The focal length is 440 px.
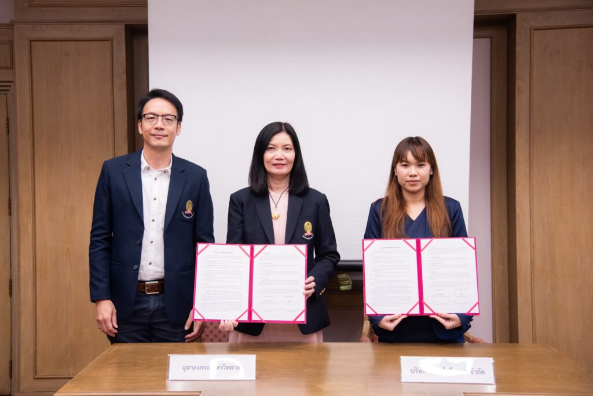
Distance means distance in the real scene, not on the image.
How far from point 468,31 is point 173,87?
1.87 m

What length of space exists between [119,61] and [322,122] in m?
1.42

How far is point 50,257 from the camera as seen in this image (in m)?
2.96

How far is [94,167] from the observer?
9.73 ft

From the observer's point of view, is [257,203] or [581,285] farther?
[581,285]

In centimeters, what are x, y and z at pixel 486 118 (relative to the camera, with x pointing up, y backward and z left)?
(57, -316, -137)

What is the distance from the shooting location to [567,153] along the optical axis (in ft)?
9.58

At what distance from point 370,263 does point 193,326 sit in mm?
883

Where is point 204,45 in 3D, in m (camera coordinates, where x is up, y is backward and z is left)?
(0.95, -2.75, 0.58)

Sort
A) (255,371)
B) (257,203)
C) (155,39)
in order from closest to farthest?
(255,371)
(257,203)
(155,39)

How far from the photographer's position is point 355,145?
2.76 metres

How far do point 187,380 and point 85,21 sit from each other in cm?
259

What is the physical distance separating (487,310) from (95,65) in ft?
10.6

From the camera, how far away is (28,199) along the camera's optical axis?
295 cm

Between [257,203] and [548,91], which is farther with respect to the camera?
[548,91]

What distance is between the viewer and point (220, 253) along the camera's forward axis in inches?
60.3

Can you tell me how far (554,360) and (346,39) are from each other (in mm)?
2071

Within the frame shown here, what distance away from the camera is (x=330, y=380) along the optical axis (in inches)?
50.9

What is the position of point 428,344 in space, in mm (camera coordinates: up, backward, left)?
(-533, -1603, -482)

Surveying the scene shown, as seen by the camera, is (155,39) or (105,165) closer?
(105,165)

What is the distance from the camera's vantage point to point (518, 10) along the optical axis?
290cm

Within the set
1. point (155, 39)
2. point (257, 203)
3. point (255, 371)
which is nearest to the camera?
point (255, 371)

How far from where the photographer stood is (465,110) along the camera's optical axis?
107 inches
